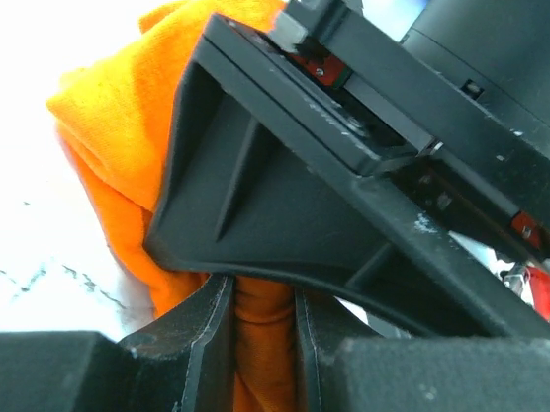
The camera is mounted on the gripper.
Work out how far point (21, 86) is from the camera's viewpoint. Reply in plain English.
Point (21, 86) is at a depth of 12.6 cm.
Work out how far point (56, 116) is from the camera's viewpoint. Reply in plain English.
Point (56, 116) is at a depth of 12.4 cm.
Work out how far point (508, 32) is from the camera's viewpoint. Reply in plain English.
Point (508, 32) is at a depth of 8.1 cm.
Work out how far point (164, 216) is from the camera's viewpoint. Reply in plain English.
Point (164, 216) is at a depth of 12.9 cm.
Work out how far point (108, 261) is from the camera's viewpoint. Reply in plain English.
Point (108, 261) is at a depth of 13.6 cm.
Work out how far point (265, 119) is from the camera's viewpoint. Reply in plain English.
Point (265, 119) is at a depth of 8.4 cm.
